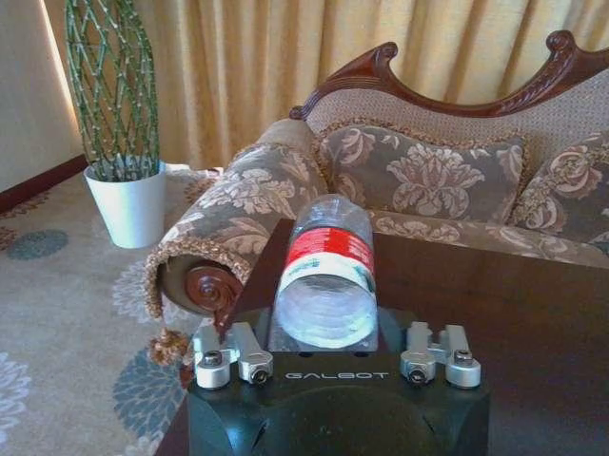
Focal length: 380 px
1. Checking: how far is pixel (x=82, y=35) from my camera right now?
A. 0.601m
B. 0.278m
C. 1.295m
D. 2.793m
C
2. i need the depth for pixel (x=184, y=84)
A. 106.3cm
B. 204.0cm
B
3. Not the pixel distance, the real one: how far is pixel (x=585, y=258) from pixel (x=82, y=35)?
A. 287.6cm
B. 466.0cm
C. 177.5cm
C
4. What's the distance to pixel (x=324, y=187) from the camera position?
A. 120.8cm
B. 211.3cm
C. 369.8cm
A
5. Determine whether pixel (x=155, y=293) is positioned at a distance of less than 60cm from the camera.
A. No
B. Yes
A
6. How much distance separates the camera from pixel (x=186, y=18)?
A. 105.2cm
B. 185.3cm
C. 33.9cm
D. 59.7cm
B
